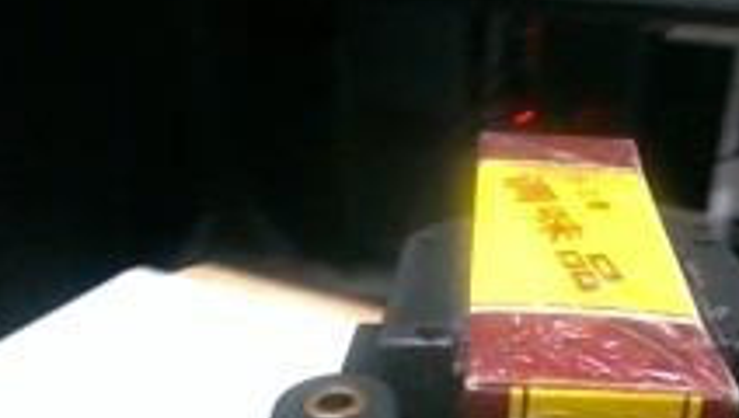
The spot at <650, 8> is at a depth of 108.2 centimetres.
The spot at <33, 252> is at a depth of 141.1 centimetres.
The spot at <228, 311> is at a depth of 63.7 centimetres.
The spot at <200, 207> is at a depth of 170.4 centimetres.
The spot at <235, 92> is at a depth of 167.3 centimetres.
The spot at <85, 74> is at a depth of 144.8 centimetres.
